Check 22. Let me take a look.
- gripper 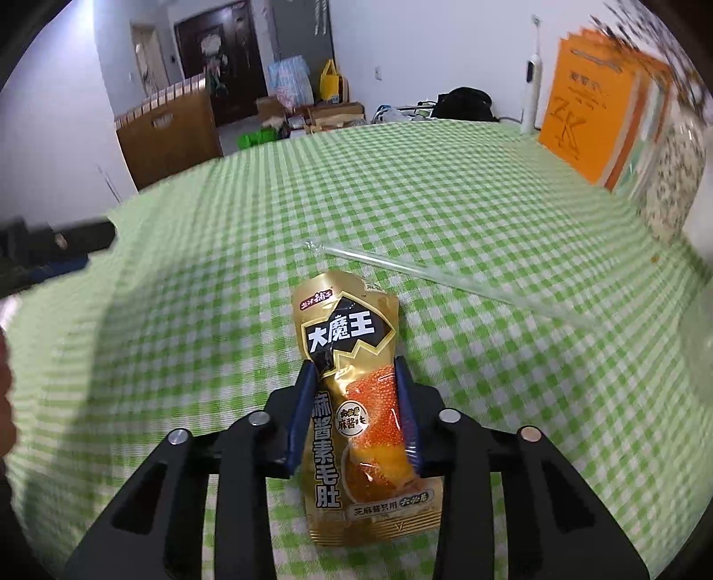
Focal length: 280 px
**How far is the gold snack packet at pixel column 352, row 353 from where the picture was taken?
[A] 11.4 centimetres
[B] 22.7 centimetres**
A

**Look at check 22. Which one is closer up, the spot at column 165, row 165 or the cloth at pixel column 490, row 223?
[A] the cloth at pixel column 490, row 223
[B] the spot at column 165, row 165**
A

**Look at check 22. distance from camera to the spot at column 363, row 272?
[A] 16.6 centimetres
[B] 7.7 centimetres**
A

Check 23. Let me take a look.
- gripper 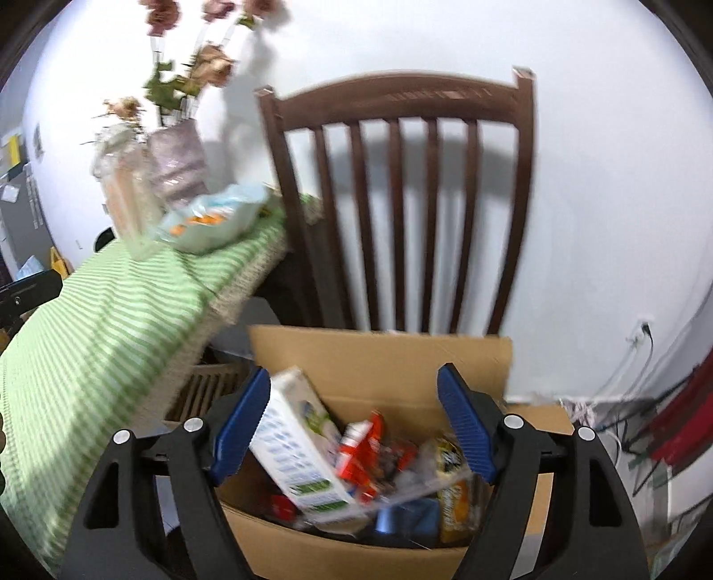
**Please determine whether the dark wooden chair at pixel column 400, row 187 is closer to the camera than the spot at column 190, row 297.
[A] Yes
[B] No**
B

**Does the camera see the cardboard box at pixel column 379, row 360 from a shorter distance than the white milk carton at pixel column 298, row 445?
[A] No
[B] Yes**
A

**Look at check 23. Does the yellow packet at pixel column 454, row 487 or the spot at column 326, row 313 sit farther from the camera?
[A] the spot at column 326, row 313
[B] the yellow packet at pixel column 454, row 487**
A

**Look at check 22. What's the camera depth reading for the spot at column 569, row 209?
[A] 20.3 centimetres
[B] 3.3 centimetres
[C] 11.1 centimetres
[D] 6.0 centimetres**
A

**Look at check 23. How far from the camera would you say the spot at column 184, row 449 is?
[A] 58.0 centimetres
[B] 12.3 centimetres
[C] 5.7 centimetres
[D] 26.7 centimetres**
C

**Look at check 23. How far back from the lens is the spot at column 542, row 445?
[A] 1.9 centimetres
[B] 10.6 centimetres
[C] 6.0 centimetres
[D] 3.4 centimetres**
C

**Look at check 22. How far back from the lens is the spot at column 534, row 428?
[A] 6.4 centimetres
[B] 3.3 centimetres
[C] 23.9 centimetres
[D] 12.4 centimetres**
A

